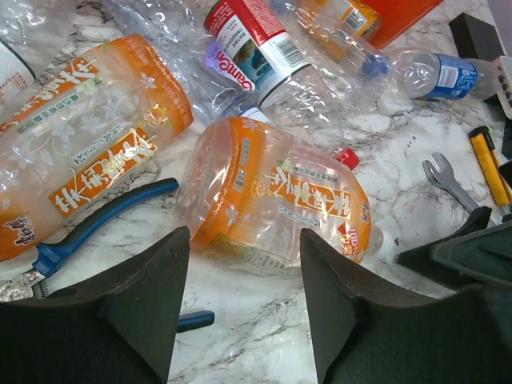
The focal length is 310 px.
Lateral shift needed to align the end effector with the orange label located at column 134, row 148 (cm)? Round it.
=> 9 cm to the left
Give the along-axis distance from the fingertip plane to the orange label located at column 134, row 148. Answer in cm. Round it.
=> 9 cm
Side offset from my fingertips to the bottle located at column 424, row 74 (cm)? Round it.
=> 22 cm to the right
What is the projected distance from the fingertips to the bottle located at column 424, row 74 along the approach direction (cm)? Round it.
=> 29 cm
